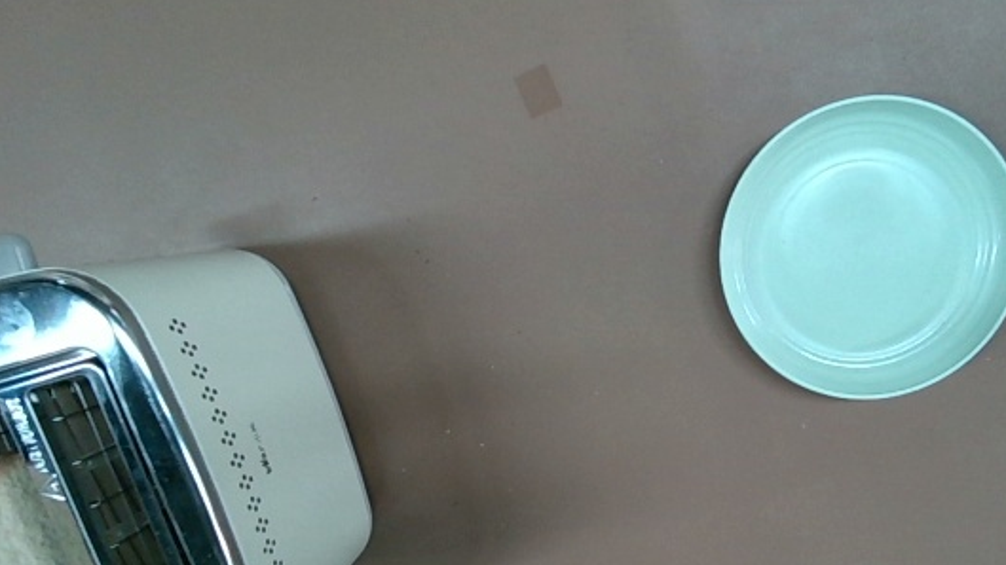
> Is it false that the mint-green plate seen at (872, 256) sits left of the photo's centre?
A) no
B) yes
B
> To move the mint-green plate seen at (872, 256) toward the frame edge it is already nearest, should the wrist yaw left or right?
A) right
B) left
B
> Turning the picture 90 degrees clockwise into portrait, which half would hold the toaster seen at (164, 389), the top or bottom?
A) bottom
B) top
B
